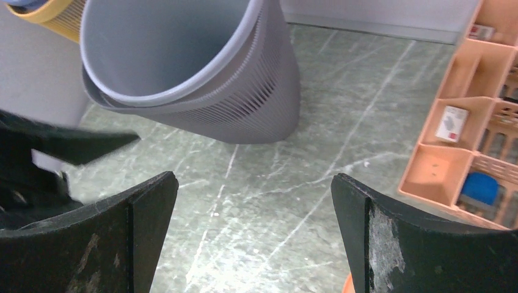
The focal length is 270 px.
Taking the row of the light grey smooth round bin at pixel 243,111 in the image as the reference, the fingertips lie below it.
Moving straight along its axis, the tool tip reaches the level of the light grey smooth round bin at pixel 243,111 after 17 cm.
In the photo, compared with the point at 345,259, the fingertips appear higher.
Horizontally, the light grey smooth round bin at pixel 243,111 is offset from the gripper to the left.
